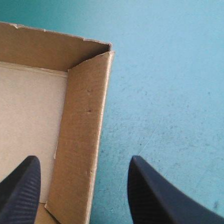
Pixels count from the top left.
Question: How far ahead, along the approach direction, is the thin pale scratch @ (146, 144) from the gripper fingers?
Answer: I'd say 18.9 cm.

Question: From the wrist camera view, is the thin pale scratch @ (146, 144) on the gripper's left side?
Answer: no

